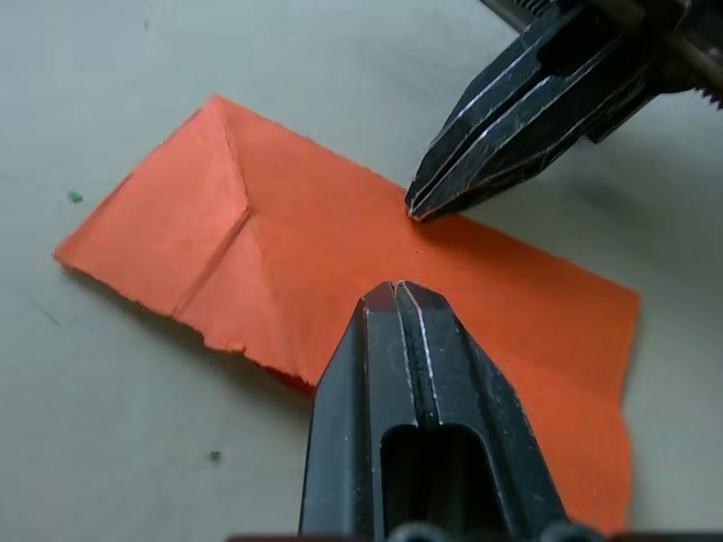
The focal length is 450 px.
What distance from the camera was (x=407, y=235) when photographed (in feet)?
0.411

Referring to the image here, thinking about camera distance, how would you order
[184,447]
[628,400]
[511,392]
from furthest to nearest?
[628,400]
[184,447]
[511,392]

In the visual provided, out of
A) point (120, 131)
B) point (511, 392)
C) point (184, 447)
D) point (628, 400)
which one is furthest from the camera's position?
point (120, 131)

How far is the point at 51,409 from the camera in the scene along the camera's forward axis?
9.1 centimetres

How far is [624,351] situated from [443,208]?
62mm

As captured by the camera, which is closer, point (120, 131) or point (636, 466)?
point (636, 466)

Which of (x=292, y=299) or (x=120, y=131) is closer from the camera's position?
(x=292, y=299)

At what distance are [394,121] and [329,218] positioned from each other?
0.174ft

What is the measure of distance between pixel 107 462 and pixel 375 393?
0.062m

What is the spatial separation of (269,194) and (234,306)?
1.40 inches

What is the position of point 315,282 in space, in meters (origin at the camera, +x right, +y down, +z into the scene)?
(-0.010, 0.003, 0.102)

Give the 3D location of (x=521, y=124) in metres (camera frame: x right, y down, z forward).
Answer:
(0.041, -0.037, 0.113)

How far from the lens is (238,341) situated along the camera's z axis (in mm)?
95

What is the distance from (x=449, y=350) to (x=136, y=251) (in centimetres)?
7.7

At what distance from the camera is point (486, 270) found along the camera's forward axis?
0.409 feet

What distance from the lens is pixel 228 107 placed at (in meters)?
0.138

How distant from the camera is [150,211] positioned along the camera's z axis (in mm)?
109

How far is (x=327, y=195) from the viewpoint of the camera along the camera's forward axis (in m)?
0.126

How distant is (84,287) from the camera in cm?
10.5

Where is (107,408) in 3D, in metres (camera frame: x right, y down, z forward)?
(-0.053, 0.029, 0.093)

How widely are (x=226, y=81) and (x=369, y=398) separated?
13.0cm

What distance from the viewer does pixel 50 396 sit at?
0.302 feet

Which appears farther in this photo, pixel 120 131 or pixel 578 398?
pixel 120 131
